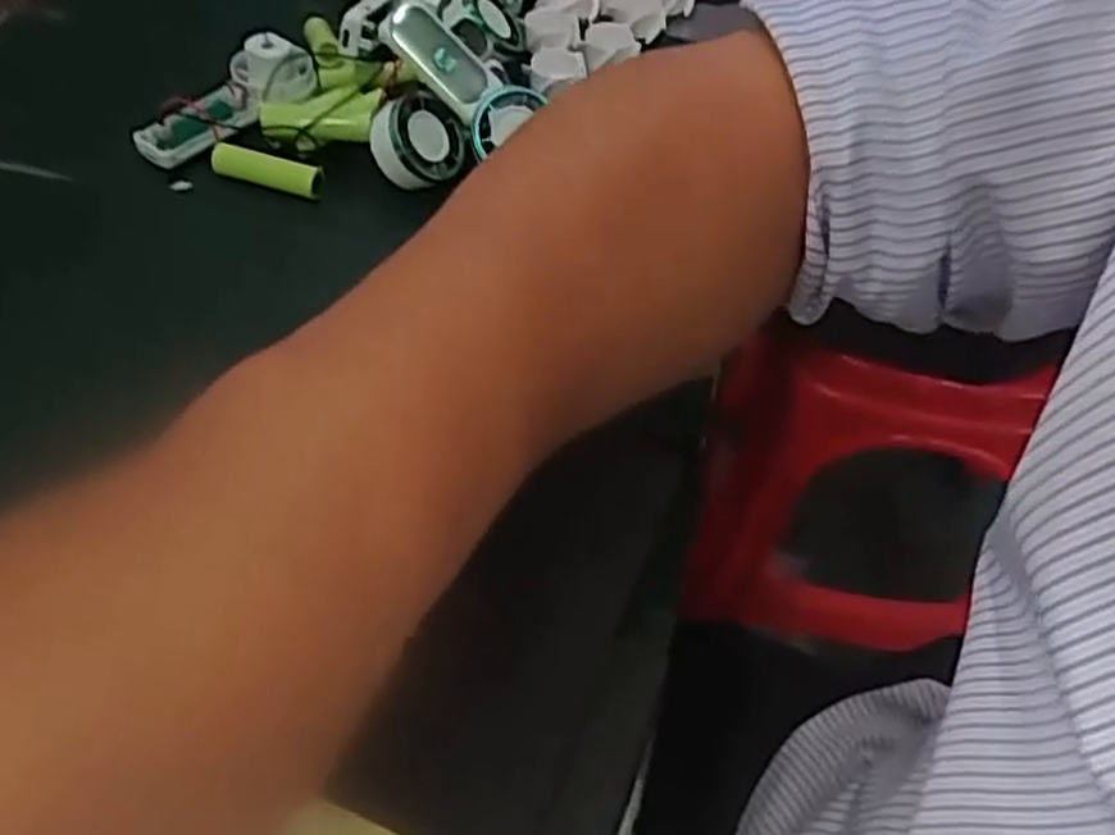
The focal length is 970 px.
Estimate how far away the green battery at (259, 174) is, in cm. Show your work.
Edges: (210, 156), (320, 185)
True size ~ 5.1 cm
Apparent size = sqrt((320 - 210)**2 + (185 - 156)**2) = 114 px
Depth = focal length * true size / apparent size = 970 * 5.1 / 114 = 43.4 cm
